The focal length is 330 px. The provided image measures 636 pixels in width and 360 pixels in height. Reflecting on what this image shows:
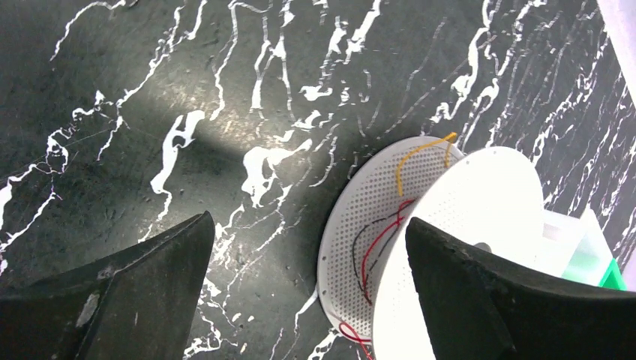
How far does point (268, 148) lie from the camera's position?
8.22 inches

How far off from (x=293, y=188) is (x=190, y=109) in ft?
0.275

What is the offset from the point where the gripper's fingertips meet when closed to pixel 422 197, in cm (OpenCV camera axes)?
(6.8, -0.9, 4.4)

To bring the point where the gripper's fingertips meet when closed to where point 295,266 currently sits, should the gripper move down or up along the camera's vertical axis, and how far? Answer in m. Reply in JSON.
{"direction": "down", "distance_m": 0.045}

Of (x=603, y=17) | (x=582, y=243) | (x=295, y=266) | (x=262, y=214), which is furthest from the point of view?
(x=603, y=17)

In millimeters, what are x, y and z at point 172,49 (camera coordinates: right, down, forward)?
(-73, -70, 169)

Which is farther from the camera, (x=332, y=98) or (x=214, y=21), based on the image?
(x=332, y=98)

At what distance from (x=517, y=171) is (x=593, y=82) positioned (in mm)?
296

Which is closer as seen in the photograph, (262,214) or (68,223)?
(68,223)

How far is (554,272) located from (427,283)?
0.833 ft

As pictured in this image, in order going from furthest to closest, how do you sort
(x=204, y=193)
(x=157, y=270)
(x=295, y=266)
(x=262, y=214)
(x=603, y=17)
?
1. (x=603, y=17)
2. (x=295, y=266)
3. (x=262, y=214)
4. (x=204, y=193)
5. (x=157, y=270)

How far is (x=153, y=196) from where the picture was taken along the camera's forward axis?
18.1cm

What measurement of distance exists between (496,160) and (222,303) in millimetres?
212

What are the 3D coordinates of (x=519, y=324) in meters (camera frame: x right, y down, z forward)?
(0.044, 0.030, 0.068)

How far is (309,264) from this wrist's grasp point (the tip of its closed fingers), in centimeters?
10.9

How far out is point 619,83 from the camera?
0.451 metres

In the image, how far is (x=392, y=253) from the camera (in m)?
0.193

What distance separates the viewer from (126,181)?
0.566 ft

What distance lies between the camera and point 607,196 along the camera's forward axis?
1.738 feet

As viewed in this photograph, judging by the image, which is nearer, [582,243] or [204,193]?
[204,193]

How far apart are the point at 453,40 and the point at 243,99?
18.9 centimetres

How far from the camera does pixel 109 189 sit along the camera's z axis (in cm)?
16.9

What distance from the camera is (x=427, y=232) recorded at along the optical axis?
12.4 centimetres

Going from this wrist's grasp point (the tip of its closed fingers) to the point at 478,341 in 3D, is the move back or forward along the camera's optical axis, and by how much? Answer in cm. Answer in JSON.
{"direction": "back", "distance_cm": 6.5}

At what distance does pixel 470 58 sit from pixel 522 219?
0.477ft

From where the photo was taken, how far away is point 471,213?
0.224 metres

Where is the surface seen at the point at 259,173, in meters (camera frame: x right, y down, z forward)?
(-0.034, -0.006, 0.210)
